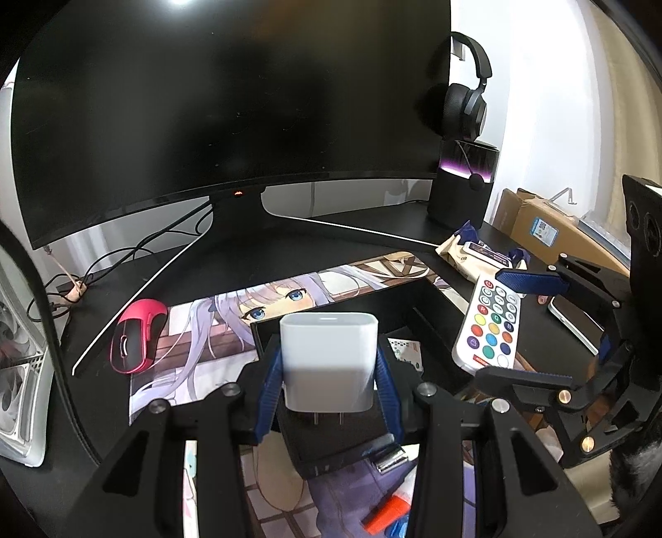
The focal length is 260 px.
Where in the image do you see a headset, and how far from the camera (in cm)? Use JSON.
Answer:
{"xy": [467, 103], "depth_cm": 24.6}

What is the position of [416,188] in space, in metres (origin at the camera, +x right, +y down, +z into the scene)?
(0.238, -0.240, 0.644)

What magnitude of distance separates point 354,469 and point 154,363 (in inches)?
9.13

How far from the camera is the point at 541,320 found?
0.291 meters

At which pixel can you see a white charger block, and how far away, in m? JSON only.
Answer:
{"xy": [328, 347], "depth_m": 0.100}

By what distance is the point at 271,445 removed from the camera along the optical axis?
174mm

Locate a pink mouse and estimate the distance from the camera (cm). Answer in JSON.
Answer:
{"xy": [137, 341], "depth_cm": 20.8}

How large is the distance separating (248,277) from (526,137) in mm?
765

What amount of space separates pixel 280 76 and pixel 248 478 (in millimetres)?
373

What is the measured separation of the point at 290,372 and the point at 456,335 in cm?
17.5

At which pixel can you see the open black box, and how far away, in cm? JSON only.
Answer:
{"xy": [430, 323], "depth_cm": 24.6}

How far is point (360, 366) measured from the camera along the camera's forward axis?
10.1cm

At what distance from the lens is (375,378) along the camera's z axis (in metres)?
0.106

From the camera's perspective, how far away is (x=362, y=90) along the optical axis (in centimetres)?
24.4

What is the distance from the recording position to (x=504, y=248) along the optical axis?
454 mm

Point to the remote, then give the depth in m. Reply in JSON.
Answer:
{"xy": [492, 323], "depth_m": 0.128}

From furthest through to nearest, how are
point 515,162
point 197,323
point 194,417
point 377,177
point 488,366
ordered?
point 515,162 → point 377,177 → point 197,323 → point 488,366 → point 194,417

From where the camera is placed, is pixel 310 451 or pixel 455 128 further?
pixel 455 128

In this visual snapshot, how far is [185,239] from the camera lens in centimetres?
42.2

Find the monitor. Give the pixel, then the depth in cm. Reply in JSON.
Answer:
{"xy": [232, 103], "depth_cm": 19.9}

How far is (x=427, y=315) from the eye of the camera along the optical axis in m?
0.248

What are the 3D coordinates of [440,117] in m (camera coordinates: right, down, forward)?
(0.168, -0.240, 0.306)

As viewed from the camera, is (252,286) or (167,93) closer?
(167,93)
